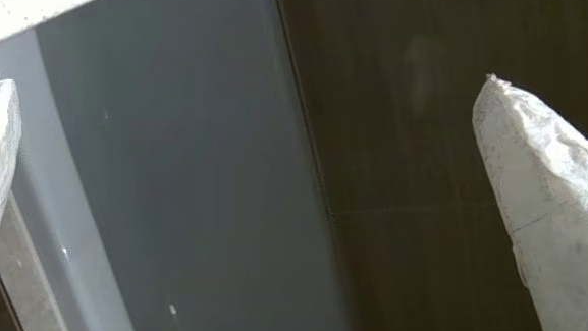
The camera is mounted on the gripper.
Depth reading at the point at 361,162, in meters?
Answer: 1.351
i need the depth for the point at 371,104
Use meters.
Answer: 1.298
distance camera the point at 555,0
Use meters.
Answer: 1.138
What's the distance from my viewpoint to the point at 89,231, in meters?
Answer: 0.607
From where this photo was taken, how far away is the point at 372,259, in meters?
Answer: 1.436
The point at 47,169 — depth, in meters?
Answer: 0.555
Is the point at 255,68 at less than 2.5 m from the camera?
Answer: yes
